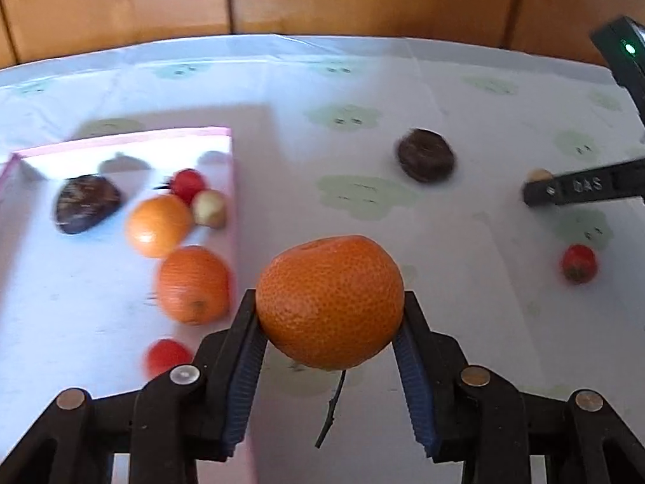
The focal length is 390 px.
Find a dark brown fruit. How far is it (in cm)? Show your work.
Position in the image: (424, 154)
Edges: (407, 135), (445, 179)
Size in the image = sqrt((445 - 407)^2 + (179 - 135)^2) = 58 px
True size: about 4.3 cm
Distance from the camera = focal length * true size / size in the image = 390 * 4.3 / 58 = 28.9 cm
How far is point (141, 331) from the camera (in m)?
0.182
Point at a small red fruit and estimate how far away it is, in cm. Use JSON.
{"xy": [579, 266], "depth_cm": 21.1}
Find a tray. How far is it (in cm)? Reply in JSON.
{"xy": [43, 311], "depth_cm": 17.8}
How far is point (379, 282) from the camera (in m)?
0.096
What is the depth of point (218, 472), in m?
0.136
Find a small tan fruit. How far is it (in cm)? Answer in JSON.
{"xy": [209, 203], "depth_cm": 22.5}
